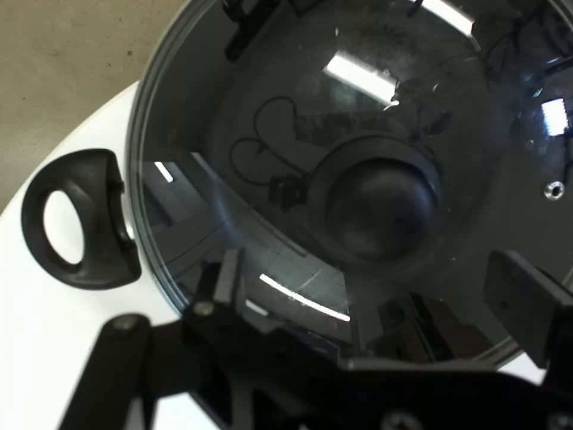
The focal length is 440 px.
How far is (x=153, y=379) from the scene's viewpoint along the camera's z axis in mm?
103

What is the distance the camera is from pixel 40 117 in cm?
107.7

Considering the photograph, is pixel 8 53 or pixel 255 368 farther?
pixel 8 53

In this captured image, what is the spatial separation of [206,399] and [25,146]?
3.908 feet

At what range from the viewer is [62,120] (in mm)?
1075

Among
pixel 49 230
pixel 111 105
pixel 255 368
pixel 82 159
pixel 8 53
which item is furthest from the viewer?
pixel 8 53

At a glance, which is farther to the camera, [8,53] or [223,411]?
[8,53]

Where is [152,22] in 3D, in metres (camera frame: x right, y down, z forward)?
(-0.309, -0.443, 1.010)

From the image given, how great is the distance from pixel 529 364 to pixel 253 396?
1.143 ft

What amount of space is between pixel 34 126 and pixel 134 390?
46.82 inches

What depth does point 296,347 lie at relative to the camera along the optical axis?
0.094m

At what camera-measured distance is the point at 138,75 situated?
1.037m

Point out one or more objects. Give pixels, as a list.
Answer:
- dark knob [382, 209]

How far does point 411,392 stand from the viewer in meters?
0.089

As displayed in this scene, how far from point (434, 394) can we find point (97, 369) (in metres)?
0.070

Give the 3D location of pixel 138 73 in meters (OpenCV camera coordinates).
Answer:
(-0.350, -0.335, 1.036)

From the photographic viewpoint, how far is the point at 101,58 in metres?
1.035

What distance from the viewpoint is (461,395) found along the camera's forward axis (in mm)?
90
